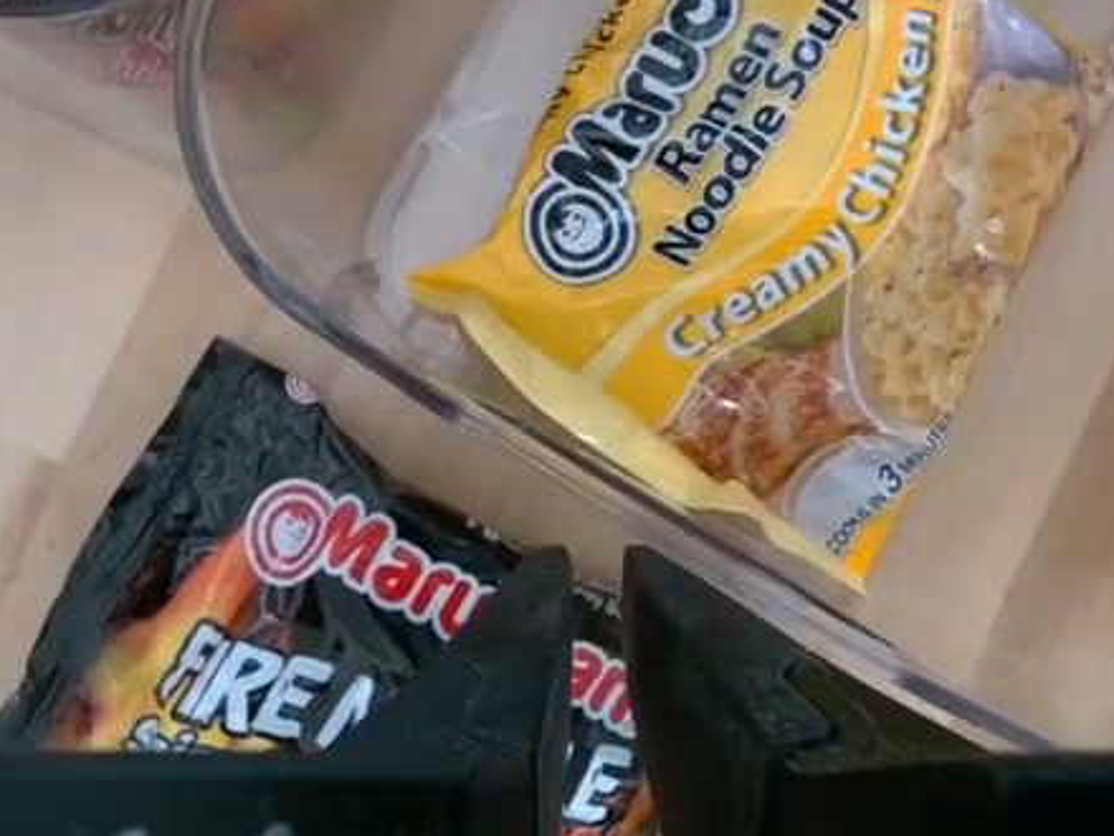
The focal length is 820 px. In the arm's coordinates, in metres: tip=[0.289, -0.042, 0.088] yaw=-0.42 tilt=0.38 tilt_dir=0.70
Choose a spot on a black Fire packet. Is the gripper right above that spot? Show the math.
Black Fire packet: pixel (259, 634)
Where the gripper would land: (506, 528)
Gap right in the picture ≈ -0.056 m
Gap up in the picture ≈ -0.019 m
Picture right, in the arm's axes = (cos(yaw), sin(yaw)) = (cos(-0.42), sin(-0.42)) = (0.913, -0.408)
Picture up, in the arm's axes = (-sin(yaw), cos(yaw)) = (0.408, 0.913)
Move = gap right · picture right + gap up · picture up = -0.056 · (0.913, -0.408) + (-0.019) · (0.408, 0.913) = (-0.059, 0.006) m
Target = tip + move = (0.289, -0.042) + (-0.059, 0.006) = (0.230, -0.036) m
Distance to move = √((-0.059)² + 0.006²) = 0.059 m
Lined up (within 0.02 m)? 0.059 ≥ 0.02, so no
